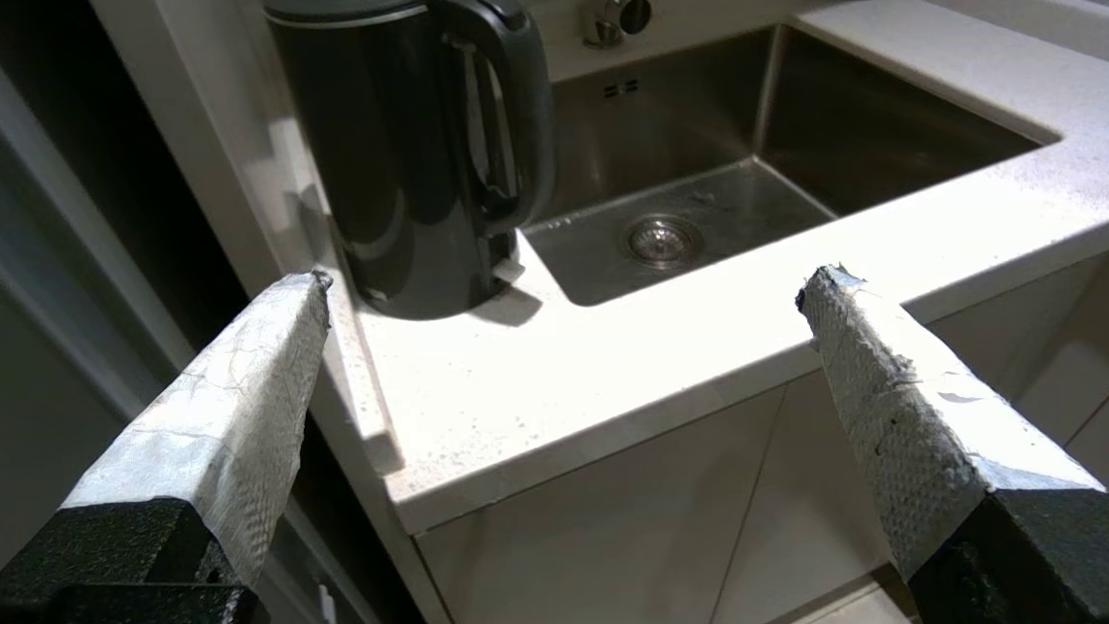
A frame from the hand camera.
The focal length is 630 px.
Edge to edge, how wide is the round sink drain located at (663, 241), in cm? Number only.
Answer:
10.8
